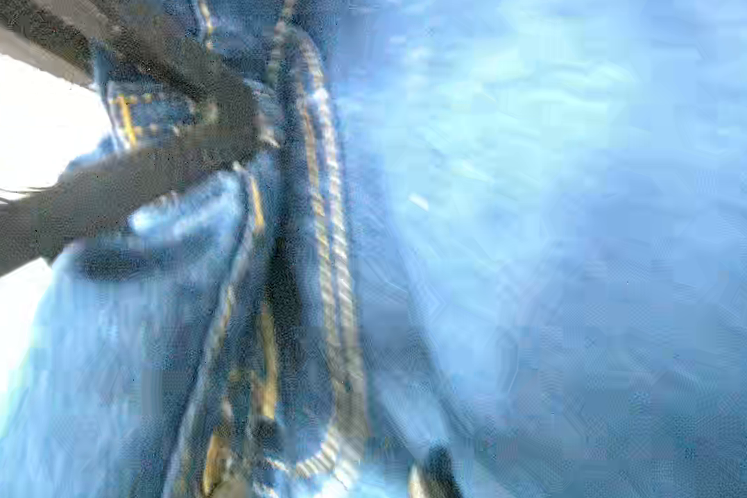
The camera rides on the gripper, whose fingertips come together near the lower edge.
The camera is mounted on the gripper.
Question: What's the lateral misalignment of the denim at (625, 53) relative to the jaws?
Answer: For the denim at (625, 53): 0.037 m to the right.

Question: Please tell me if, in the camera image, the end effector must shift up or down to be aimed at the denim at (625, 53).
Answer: Go up.

